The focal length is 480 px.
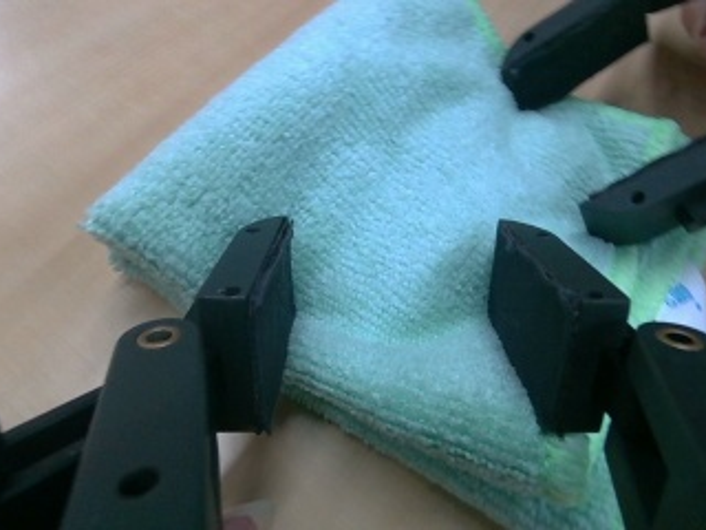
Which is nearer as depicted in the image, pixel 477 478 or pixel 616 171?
pixel 477 478

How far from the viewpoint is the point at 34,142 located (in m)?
0.128

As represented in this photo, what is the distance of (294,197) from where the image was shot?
0.099 meters

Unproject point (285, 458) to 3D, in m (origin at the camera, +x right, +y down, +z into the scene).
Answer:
(-0.014, 0.040, 0.099)

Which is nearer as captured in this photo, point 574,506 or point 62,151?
point 574,506

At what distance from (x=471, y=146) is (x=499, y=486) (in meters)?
0.081

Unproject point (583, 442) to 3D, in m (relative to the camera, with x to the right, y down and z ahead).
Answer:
(0.037, 0.028, 0.075)

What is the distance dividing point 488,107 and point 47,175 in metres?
0.118

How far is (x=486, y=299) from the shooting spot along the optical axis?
0.327 ft

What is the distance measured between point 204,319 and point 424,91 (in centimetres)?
8.5

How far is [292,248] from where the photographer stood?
0.097 meters

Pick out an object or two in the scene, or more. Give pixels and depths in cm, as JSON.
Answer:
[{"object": "cloth", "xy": [391, 188], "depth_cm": 10.5}]

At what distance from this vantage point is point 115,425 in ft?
0.171

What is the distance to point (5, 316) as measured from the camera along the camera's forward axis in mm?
106

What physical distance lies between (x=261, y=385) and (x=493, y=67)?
11.3 cm

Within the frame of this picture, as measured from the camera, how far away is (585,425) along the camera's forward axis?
73 millimetres

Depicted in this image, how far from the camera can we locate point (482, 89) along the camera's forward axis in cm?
13.2
